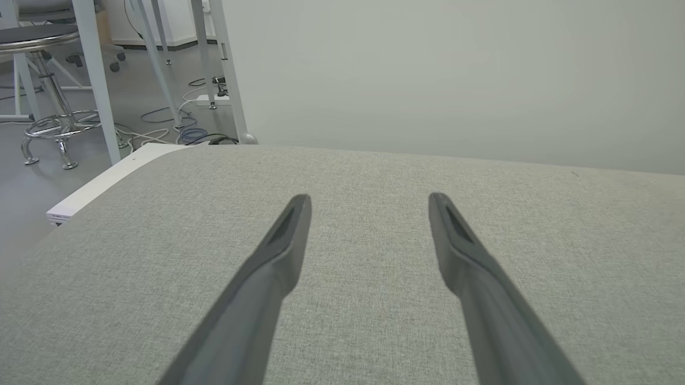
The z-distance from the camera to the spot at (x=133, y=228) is 12.5 in.
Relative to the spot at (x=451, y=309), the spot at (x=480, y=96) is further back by 14.1 in.
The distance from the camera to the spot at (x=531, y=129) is 23.6 in.
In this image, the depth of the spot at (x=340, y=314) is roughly 9.0 in.
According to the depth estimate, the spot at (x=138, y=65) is 95.1 in from the camera.
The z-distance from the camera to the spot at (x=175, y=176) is 16.0 in.
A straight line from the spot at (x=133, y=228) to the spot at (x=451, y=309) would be 12.5 in long.
